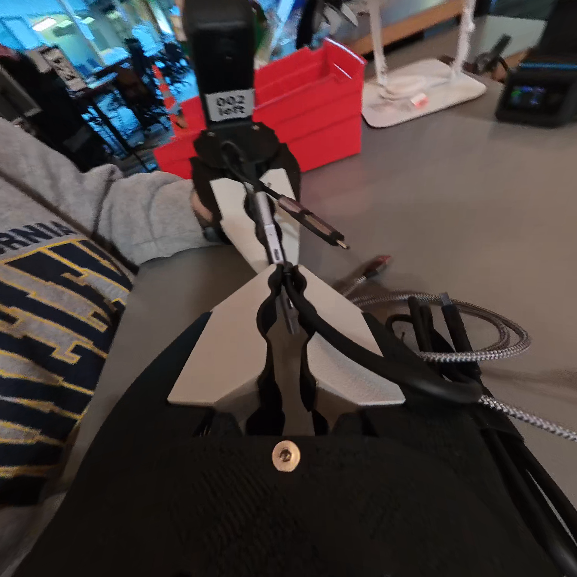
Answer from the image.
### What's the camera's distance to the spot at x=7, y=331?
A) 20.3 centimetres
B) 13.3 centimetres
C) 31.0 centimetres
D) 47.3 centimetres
A) 20.3 centimetres

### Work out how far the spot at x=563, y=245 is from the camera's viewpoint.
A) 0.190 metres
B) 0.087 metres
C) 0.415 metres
A) 0.190 metres

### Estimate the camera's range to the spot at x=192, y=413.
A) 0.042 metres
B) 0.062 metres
B) 0.062 metres

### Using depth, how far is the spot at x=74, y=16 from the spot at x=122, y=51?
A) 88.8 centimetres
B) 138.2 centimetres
A) 88.8 centimetres

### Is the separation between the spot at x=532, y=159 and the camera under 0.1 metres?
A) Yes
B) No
B) No

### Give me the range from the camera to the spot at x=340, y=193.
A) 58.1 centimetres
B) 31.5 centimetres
B) 31.5 centimetres

